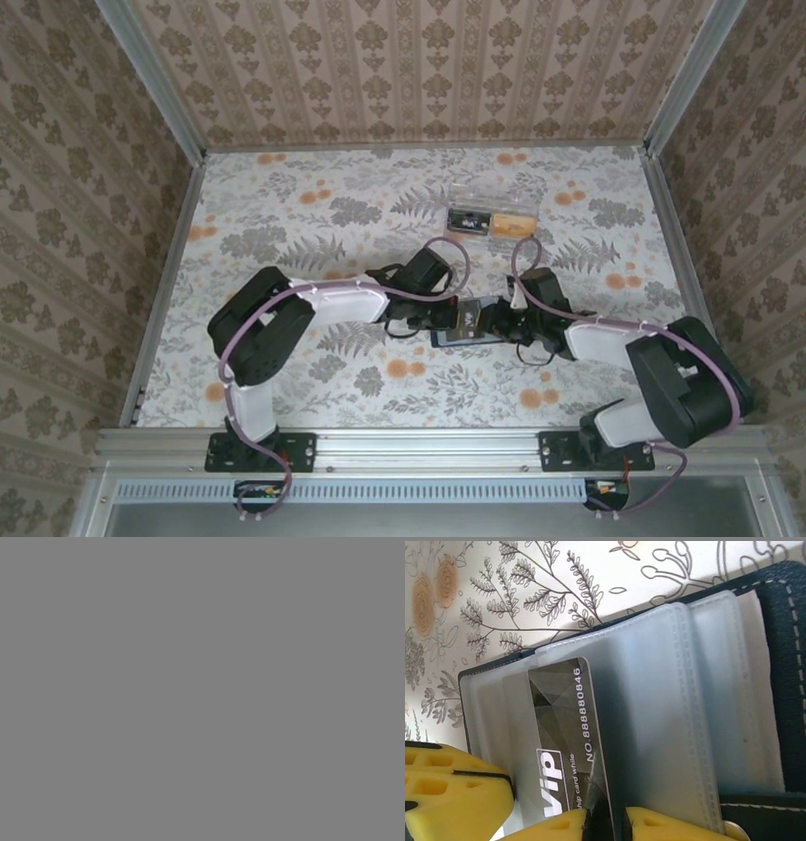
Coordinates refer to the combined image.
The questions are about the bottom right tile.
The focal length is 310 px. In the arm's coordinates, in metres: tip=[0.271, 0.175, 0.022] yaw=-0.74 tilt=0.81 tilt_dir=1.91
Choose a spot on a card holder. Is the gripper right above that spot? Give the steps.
Card holder: pixel (798, 675)
Where the gripper would land: (607, 821)
Offset right in the picture ≈ 0.047 m
Offset up in the picture ≈ 0.045 m
Picture right, in the arm's axes = (cos(yaw), sin(yaw)) = (cos(-0.74), sin(-0.74)) = (0.738, -0.674)
Picture up, in the arm's axes = (-sin(yaw), cos(yaw)) = (0.674, 0.738)
Move = offset right × picture right + offset up × picture up = 0.047 × (0.738, -0.674) + 0.045 × (0.674, 0.738) = (0.065, 0.002) m
Goal = tip + move = (0.271, 0.175) + (0.065, 0.002) = (0.336, 0.177) m
Distance to move = √(0.065² + 0.002²) = 0.065 m
Lined up (within 0.02 m)? 0.065 ≥ 0.02, so no
